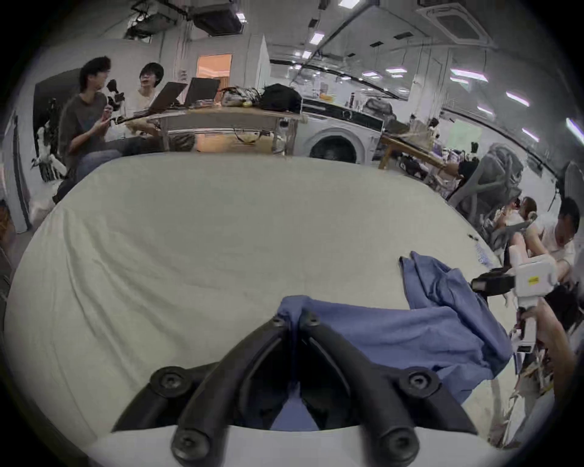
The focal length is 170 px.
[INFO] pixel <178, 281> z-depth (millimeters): 209
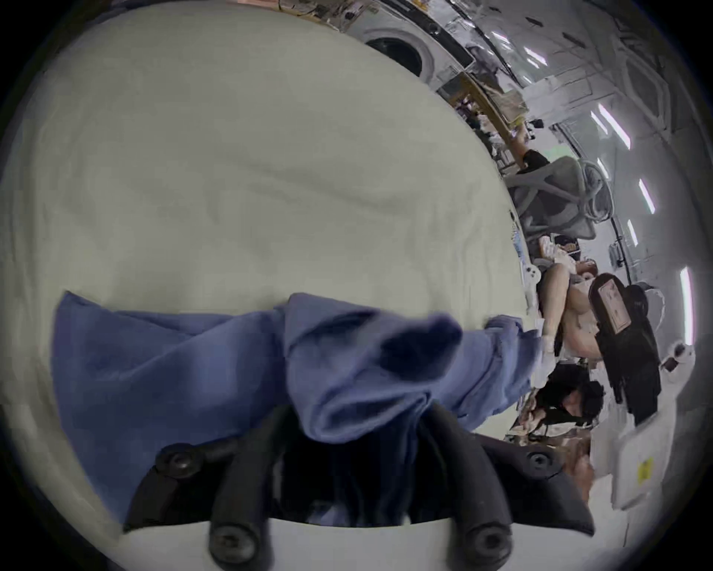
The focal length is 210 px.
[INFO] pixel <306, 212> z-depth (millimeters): 125
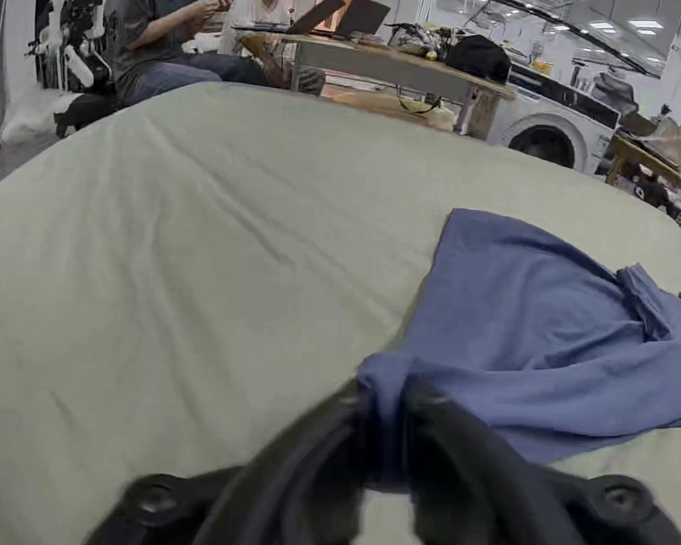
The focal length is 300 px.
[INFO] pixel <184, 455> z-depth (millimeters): 165
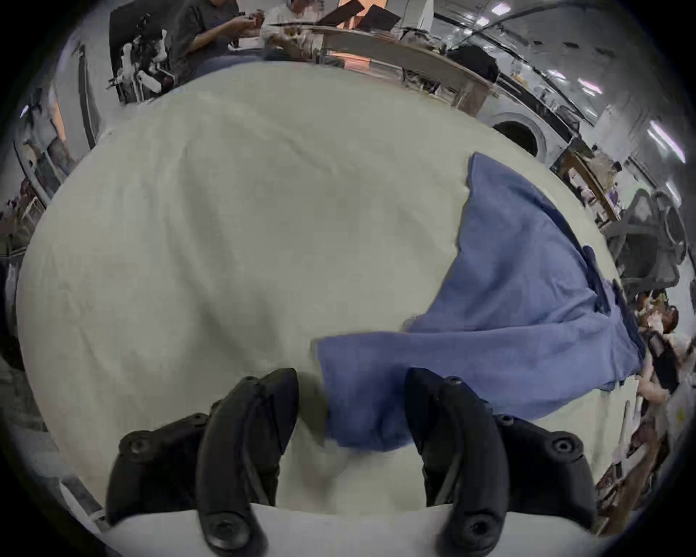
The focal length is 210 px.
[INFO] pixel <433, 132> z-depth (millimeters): 236
